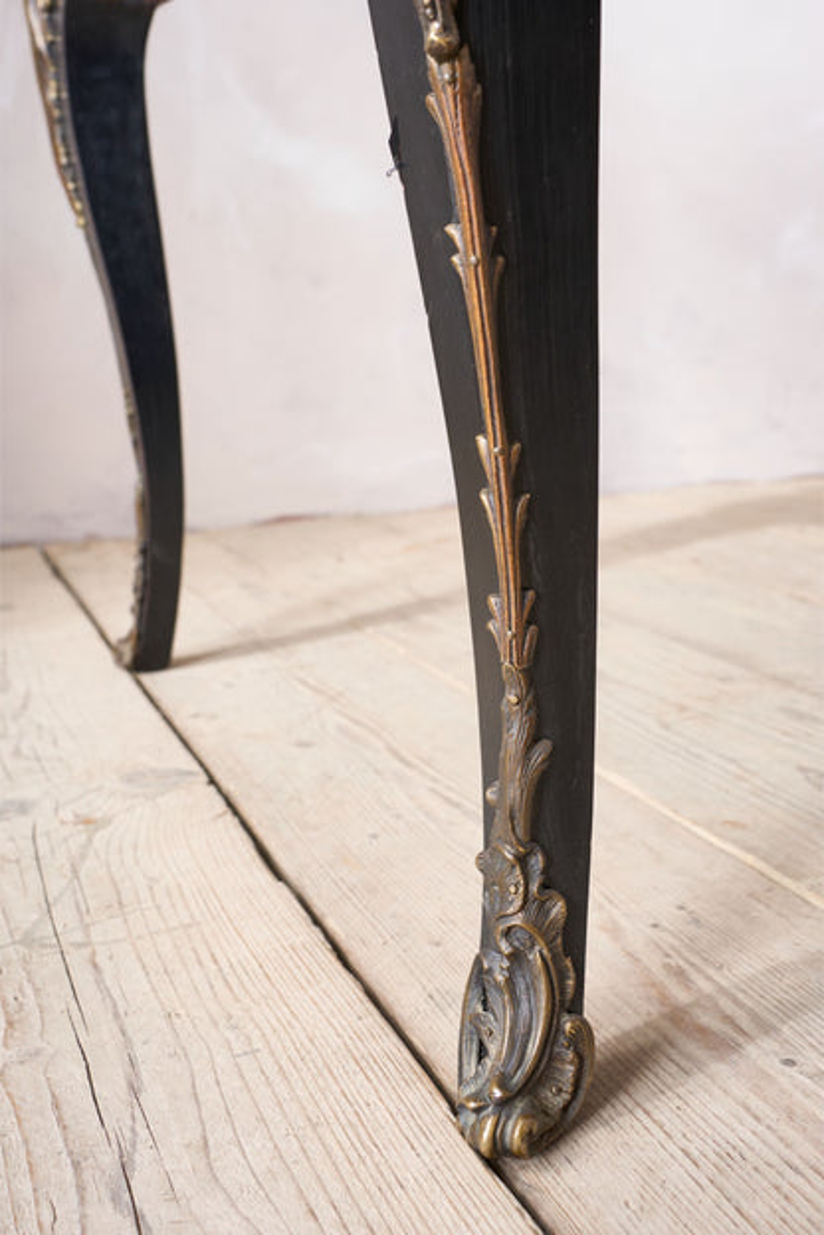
The decorative brass foot cap seen at <519, 1057> measures 5.5 cm across.
In this image, the depth of the decorative brass foot cap seen at <519, 1057> is roughly 77.3 cm.
